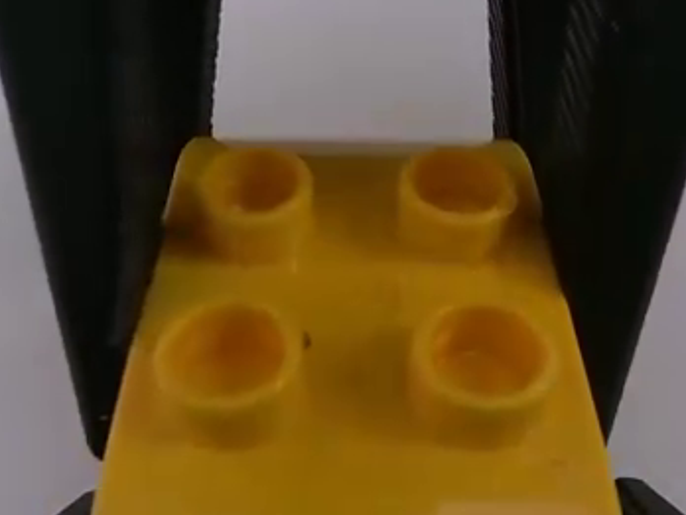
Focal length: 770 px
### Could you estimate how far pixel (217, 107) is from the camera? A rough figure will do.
18 centimeters.

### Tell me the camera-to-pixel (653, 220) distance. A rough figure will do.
6 centimeters.

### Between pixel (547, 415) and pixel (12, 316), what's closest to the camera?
Pixel (547, 415).

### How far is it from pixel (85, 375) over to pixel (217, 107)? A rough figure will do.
12 centimeters.

